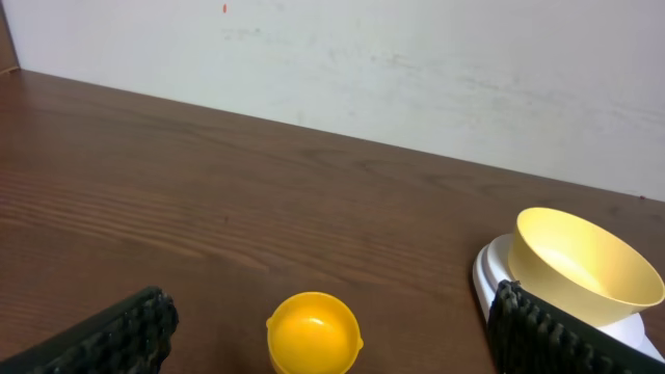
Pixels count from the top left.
is the white kitchen scale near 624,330 on the gripper's right side
Answer yes or no.

yes

how much do i slide the jaws over and up or down so they're lined up on the yellow scoop near 315,342
Measure in inches. Roughly is fine. Reply in plain English.

Adjust 1 inch left and 6 inches down.

Along the gripper's pointing direction, would the yellow scoop near 315,342 lie beyond a 2 inches advance? Answer yes or no.

yes

up or down in the picture so the gripper points at the white kitchen scale
Reply in plain English.

Down in the wrist-cam view.

